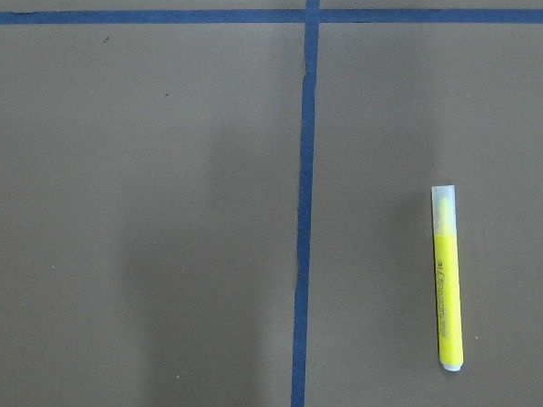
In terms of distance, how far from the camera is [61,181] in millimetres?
336

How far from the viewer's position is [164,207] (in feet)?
1.08

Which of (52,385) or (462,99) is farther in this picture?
(52,385)

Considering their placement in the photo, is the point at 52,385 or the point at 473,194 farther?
the point at 52,385

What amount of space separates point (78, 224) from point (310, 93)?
0.682 feet

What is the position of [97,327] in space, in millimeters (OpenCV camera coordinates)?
(-137, 98, 334)

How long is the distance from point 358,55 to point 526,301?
0.721ft

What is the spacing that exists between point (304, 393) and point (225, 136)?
0.676ft

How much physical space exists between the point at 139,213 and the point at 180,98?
95 mm

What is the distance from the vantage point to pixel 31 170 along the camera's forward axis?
0.34 m

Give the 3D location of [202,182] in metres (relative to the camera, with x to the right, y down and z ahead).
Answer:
(-0.054, -0.016, 0.328)

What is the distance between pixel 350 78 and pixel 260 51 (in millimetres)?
71

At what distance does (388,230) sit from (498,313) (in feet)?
0.33

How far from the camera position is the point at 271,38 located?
322mm

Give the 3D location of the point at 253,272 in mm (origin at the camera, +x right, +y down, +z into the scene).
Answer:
(-14, 53, 325)

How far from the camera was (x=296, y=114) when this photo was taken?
322 millimetres

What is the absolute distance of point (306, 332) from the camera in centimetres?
32.2

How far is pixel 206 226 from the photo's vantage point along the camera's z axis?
328mm

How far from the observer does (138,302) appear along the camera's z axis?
332mm

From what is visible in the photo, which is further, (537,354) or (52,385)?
(52,385)

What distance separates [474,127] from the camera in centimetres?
31.2
